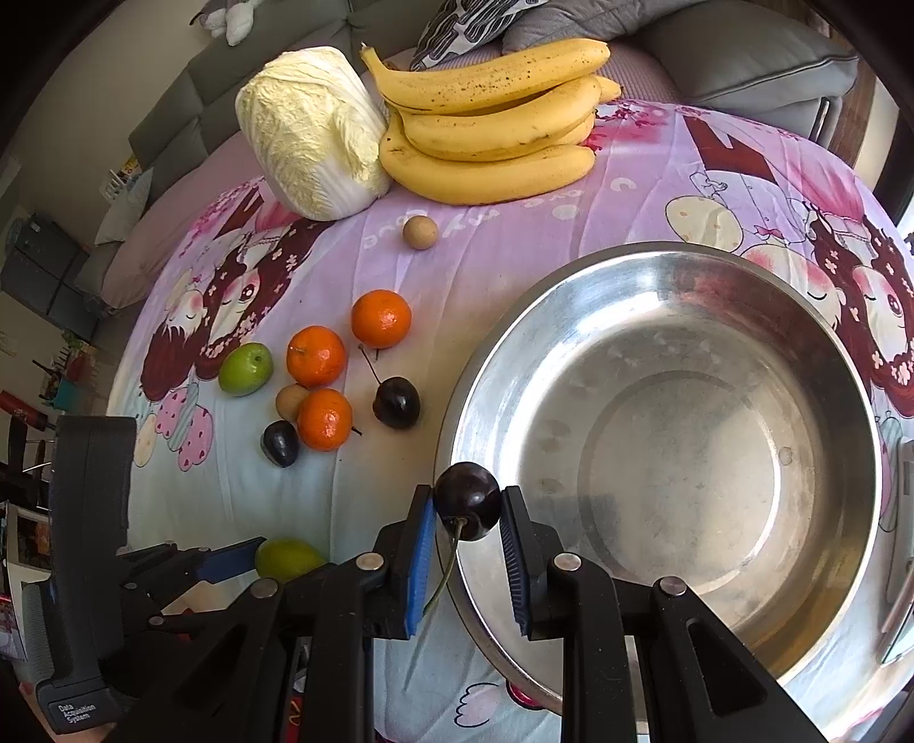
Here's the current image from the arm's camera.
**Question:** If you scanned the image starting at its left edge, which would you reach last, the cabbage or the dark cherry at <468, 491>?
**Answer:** the dark cherry

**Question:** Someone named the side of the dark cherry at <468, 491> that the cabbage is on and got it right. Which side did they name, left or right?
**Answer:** left

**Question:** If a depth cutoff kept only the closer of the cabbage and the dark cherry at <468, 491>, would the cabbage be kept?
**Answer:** no

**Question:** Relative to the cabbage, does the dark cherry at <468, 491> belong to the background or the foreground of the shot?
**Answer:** the foreground

